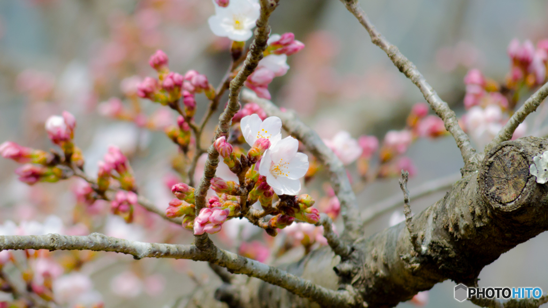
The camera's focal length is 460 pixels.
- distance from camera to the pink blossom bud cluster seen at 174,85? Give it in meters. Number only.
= 0.296
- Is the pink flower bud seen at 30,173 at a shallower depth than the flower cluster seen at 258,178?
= no
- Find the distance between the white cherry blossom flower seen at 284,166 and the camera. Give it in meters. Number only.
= 0.226
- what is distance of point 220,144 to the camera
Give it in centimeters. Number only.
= 20.1
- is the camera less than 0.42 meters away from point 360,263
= yes
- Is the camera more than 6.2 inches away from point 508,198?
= yes
